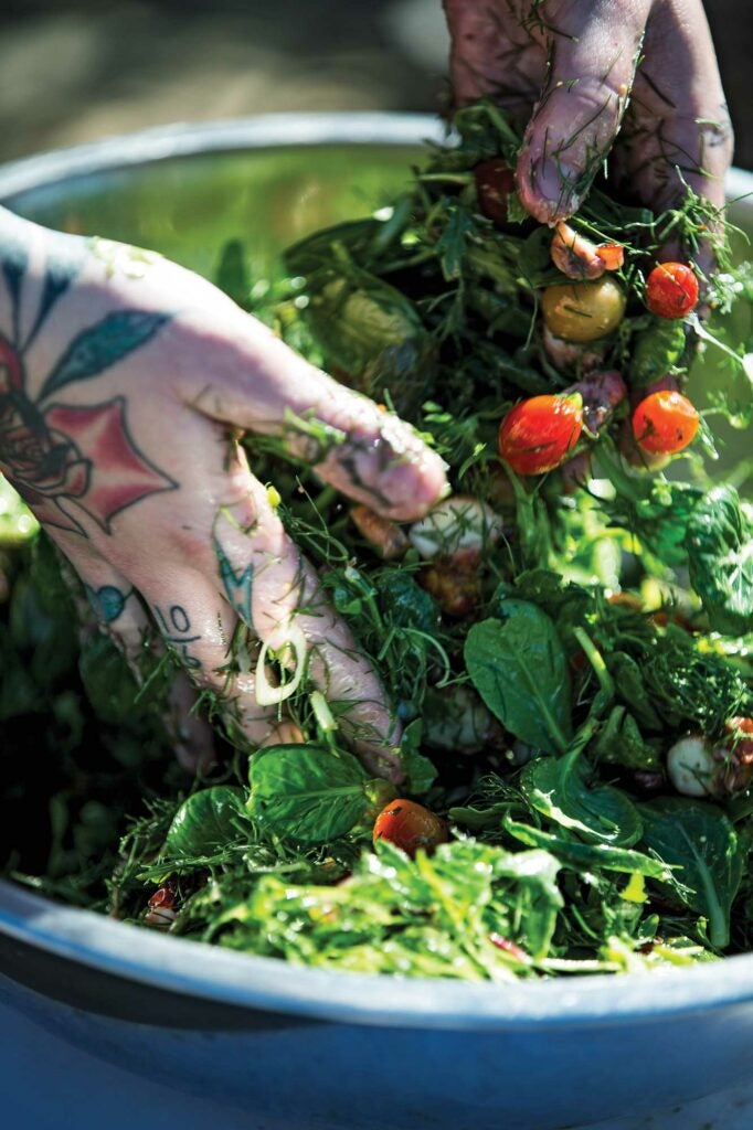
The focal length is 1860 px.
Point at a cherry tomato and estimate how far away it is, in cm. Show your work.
Location: (540, 433)
Endpoints: (506, 461), (581, 401)
Span in pixels = sqrt((581 - 506)^2 + (461 - 401)^2) = 96 px
Physical span: about 2.6 cm
Depth = focal length * physical span / span in pixels = 1860 * 2.6 / 96 = 50.4 cm
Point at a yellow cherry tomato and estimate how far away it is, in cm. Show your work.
Location: (583, 309)
Endpoints: (544, 315), (624, 304)
Span in pixels = sqrt((624 - 544)^2 + (315 - 304)^2) = 81 px
Physical span: about 2.3 cm
Depth = focal length * physical span / span in pixels = 1860 * 2.3 / 81 = 52.8 cm
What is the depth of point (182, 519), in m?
0.471
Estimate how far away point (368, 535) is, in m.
0.507
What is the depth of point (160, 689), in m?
0.530
